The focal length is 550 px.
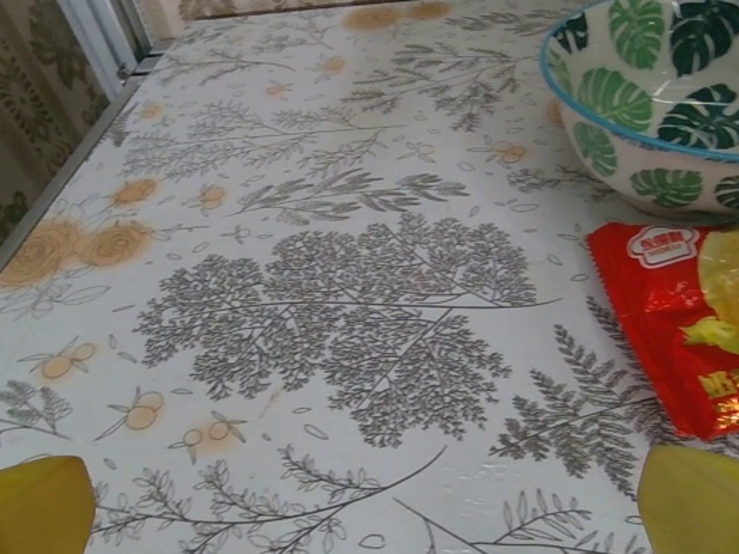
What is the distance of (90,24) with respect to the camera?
1.355 feet

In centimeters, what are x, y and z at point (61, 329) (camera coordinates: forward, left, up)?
(22.2, 12.8, -2.2)

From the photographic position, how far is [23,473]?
81 millimetres

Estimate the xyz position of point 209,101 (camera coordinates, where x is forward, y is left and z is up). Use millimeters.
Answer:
(335, 99, 108)

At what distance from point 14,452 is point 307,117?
213mm

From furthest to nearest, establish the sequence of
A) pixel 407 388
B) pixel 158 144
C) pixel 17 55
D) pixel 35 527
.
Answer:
pixel 17 55 → pixel 158 144 → pixel 407 388 → pixel 35 527

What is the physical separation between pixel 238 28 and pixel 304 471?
34.8 cm

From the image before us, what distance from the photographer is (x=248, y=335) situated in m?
0.208

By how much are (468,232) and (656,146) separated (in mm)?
80

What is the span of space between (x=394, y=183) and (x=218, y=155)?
0.102 metres

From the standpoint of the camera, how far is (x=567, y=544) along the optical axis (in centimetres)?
14.7

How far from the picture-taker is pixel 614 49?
24.0 centimetres

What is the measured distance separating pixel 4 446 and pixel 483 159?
0.229 m

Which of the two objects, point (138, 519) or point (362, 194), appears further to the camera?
point (362, 194)

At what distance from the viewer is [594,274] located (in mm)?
207

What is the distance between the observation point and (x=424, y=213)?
0.795 ft

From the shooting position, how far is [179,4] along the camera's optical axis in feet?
1.420

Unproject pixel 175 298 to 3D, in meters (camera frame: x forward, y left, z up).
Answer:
(0.226, 0.081, -0.009)

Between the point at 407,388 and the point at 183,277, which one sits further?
the point at 183,277

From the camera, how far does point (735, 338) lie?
168 millimetres

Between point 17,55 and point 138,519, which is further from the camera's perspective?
point 17,55

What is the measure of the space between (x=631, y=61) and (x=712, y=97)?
38 millimetres

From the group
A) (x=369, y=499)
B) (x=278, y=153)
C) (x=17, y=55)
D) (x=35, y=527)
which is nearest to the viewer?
(x=35, y=527)
